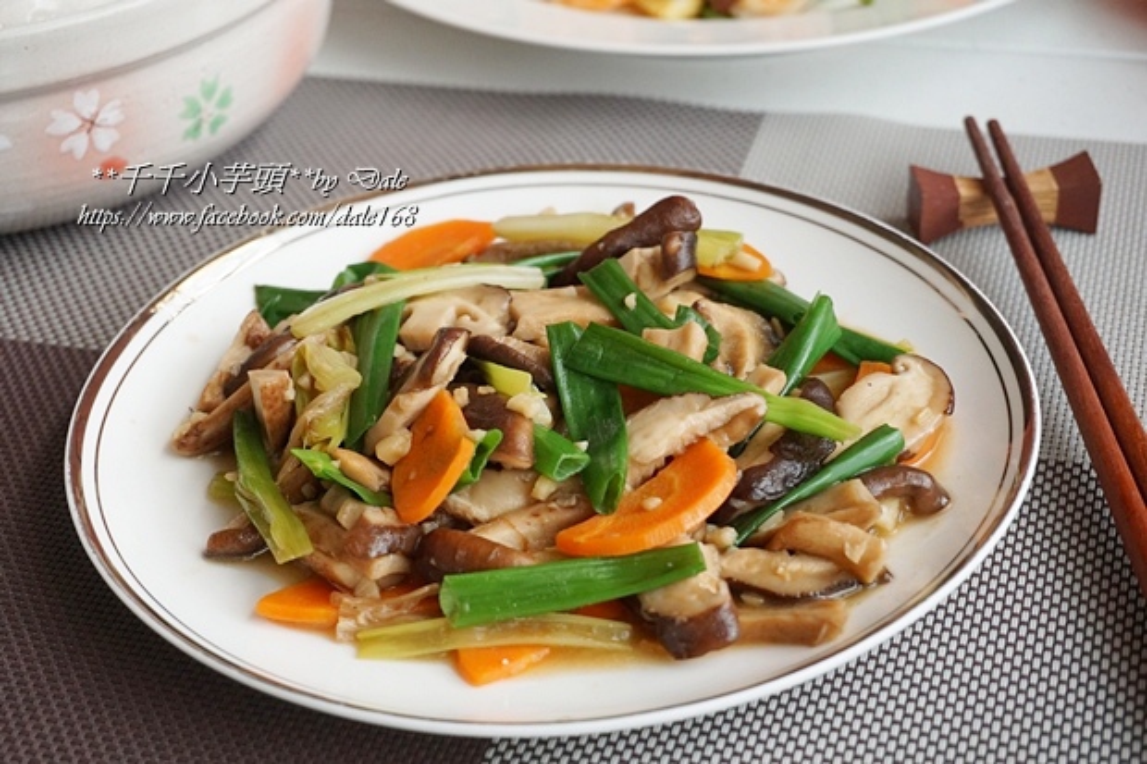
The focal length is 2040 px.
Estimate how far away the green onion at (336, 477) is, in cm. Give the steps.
Opposite edges: (296, 448), (382, 506)
Actual span ≈ 2.5 cm
Span in the image = √((382 − 296)² + (506 − 448)²) = 104 px
Depth = focal length × actual span ÷ span in the image = 2040 × 2.5 ÷ 104 = 49.0 cm
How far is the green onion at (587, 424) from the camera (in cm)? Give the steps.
Opposite edges: (566, 322), (611, 513)
Actual span ≈ 4.7 cm
Span in the image = √((611 − 566)² + (513 − 322)²) = 196 px
Depth = focal length × actual span ÷ span in the image = 2040 × 4.7 ÷ 196 = 48.9 cm
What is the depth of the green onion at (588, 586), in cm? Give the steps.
Opposite edges: (439, 603), (706, 567)
Actual span ≈ 6.0 cm
Span in the image = √((706 − 439)² + (603 − 567)²) = 269 px
Depth = focal length × actual span ÷ span in the image = 2040 × 6.0 ÷ 269 = 45.5 cm
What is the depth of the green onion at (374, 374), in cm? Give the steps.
Opposite edges: (379, 307), (356, 445)
Actual span ≈ 3.6 cm
Span in the image = √((379 − 356)² + (445 − 307)²) = 140 px
Depth = focal length × actual span ÷ span in the image = 2040 × 3.6 ÷ 140 = 52.5 cm
